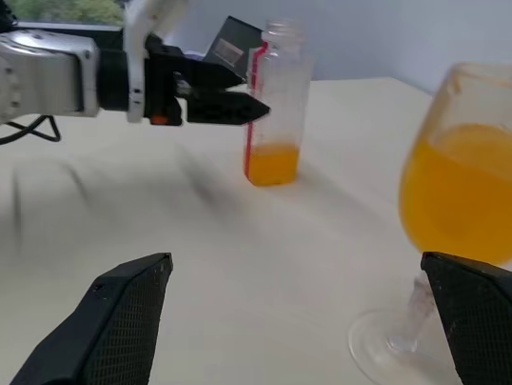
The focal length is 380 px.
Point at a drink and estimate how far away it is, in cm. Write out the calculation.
Position in the image: (271, 162)
Edge pixels: (245, 163), (297, 163)
Size in the image = 297 - 245 = 52 px
Actual size ~ 6.0 cm
Distance = focal length * actual size / size in the image = 380 * 6.0 / 52 = 43.8 cm
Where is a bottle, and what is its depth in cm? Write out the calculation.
Position in the image: (280, 67)
Edge pixels: (262, 185), (287, 20)
Size in the image = sqrt((287 - 262)**2 + (185 - 20)**2) = 167 px
Actual size ~ 16.6 cm
Distance = focal length * actual size / size in the image = 380 * 16.6 / 167 = 37.8 cm
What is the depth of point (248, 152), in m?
0.404
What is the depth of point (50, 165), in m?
0.423
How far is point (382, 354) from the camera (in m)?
0.259
